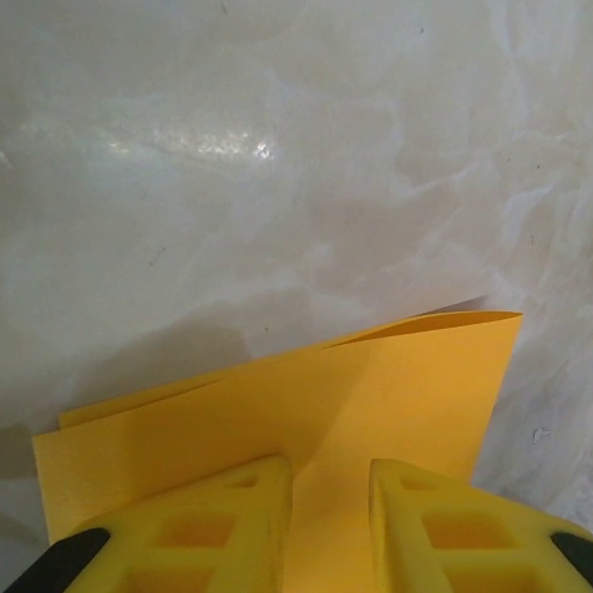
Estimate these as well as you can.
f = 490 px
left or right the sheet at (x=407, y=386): Right
